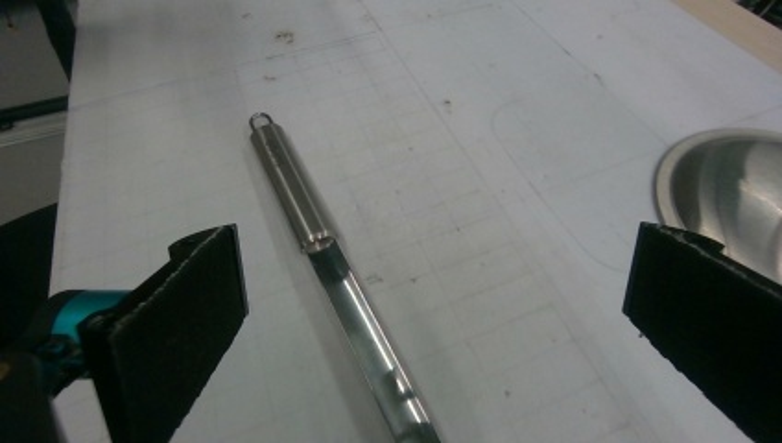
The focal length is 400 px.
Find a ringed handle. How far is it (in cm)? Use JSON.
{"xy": [288, 181], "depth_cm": 23.1}
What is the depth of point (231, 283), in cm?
7.3
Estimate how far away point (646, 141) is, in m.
0.26
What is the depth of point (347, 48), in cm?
32.6
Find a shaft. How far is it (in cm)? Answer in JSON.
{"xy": [369, 340], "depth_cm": 19.2}
